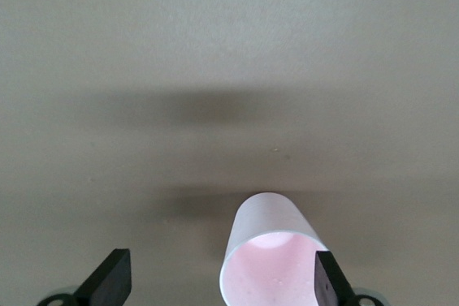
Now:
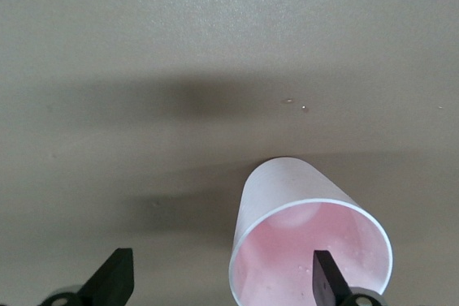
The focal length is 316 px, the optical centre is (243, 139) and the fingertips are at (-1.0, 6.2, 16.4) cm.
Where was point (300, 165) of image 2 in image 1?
[282, 201]
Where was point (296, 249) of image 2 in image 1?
[273, 265]
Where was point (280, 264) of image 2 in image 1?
[259, 275]
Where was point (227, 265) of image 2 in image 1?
[219, 270]
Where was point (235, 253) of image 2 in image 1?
[226, 263]
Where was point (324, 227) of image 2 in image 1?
[295, 252]
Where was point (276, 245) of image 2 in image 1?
[258, 260]
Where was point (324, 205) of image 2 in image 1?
[296, 236]
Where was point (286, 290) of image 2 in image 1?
[262, 296]
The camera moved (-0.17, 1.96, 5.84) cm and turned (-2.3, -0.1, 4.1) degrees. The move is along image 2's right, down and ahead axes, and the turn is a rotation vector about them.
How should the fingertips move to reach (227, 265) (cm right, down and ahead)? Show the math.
Same point in image 1: (219, 270)
Lens distortion: small
Without the rotation = (219, 270) rotated by (2.3, 0.1, -4.1) degrees = (229, 257)
Shift in y = 257 − 265 = -8 px, too small to triangulate
Estimated depth ≈ 23.2 cm
Right of the camera = (x − centre x) × depth ÷ focal length = (227 − 243) × 23.2 ÷ 316 = -1.2 cm
Down from the camera = (y − centre y) × depth ÷ focal length = (265 − 139) × 23.2 ÷ 316 = 9.3 cm
From the fingertips = (right, down, depth) − fingertips = (-1.2, 9.3, 23.2) − (-1.0, 6.2, 16.4) = (-0.2, 3.1, 6.8) cm
Between the fingers? no
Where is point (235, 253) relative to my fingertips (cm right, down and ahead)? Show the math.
Same point in image 1: (226, 263)
Lens distortion: small
Without the rotation = (226, 263) rotated by (2.3, 0.1, -4.1) degrees = (235, 249)
Shift in y = 249 − 253 = -4 px, too small to triangulate
Estimated depth ≈ 13.6 cm
Right of the camera = (x − centre x) × depth ÷ focal length = (235 − 243) × 13.6 ÷ 316 = -0.3 cm
Down from the camera = (y − centre y) × depth ÷ focal length = (253 − 139) × 13.6 ÷ 316 = 4.9 cm
From the fingertips = (right, down, depth) − fingertips = (-0.3, 4.9, 13.6) − (-1.0, 6.2, 16.4) = (0.7, -1.3, -2.8) cm
Between the fingers? maybe
